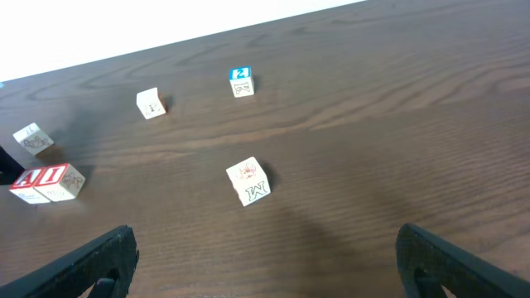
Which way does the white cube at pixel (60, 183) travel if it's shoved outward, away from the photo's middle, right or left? left
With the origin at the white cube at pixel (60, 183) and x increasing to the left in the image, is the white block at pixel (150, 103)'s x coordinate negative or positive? negative
